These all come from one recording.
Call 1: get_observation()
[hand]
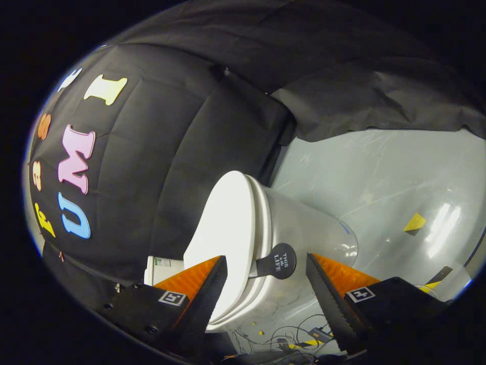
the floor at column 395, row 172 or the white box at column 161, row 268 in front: The floor
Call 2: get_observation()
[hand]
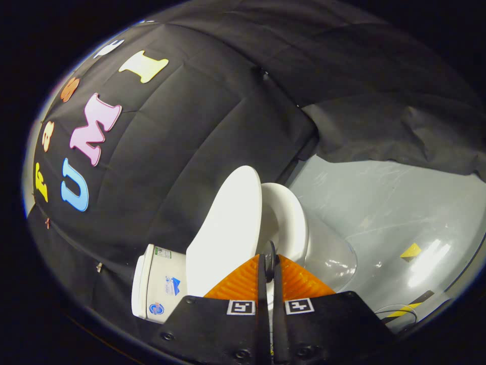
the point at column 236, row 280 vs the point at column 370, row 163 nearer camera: The point at column 236, row 280
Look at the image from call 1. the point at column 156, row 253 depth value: 841 mm
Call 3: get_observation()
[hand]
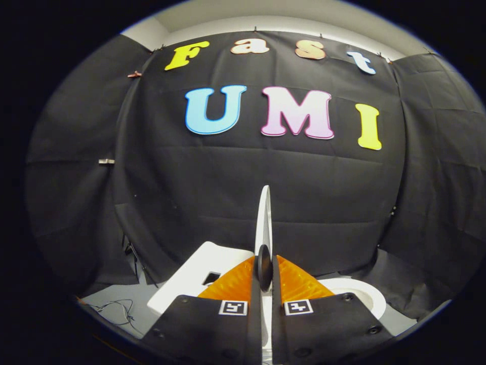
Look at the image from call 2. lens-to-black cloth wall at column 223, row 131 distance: 689 mm
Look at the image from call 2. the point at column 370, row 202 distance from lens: 506 mm
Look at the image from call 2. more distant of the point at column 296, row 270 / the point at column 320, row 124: The point at column 320, row 124
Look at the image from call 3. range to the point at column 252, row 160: 760 mm
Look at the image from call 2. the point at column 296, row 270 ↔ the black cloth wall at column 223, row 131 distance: 686 mm
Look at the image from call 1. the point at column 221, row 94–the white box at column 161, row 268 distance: 829 mm
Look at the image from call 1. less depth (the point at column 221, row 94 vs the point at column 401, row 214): The point at column 401, row 214
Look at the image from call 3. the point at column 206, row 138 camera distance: 770 mm
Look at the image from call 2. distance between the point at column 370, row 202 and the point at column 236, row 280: 650 mm
